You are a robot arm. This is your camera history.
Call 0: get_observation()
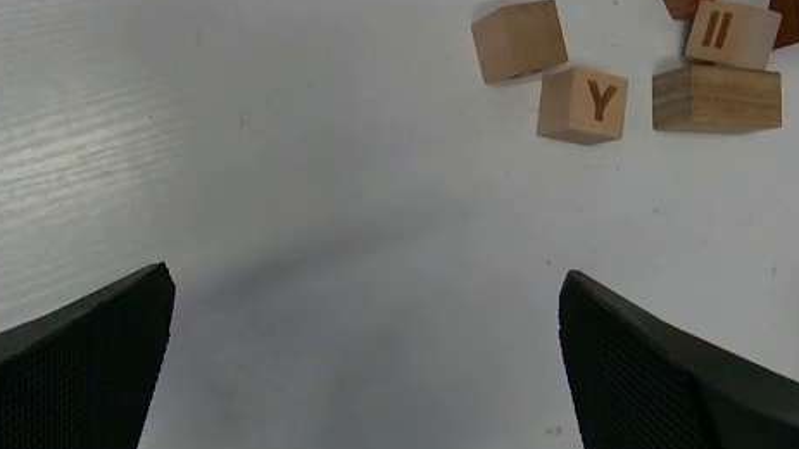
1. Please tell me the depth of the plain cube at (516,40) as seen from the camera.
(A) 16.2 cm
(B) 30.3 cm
B
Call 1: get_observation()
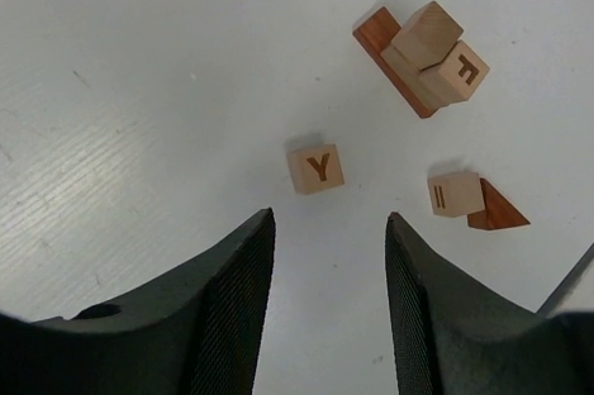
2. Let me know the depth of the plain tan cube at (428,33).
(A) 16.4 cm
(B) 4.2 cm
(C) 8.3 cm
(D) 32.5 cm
D
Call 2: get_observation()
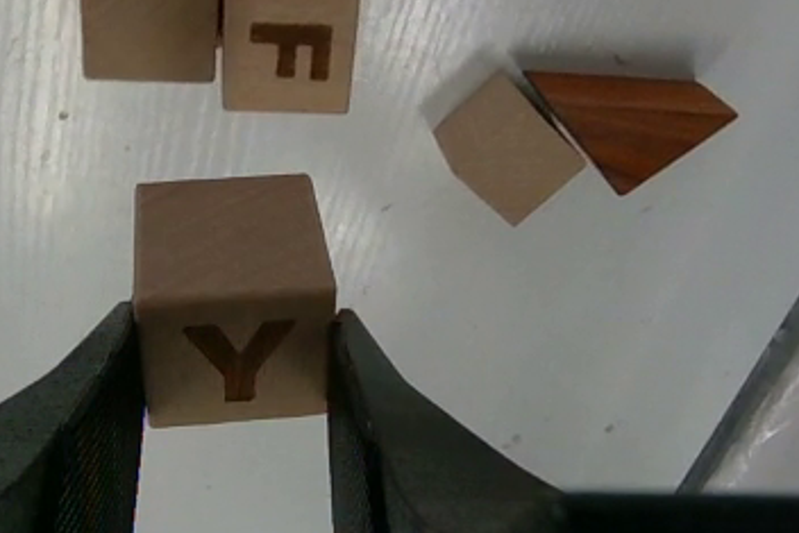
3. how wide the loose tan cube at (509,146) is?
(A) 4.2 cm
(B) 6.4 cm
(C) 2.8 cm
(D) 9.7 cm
A
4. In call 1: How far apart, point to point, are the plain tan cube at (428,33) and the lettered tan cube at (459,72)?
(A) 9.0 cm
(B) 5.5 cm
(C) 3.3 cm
C
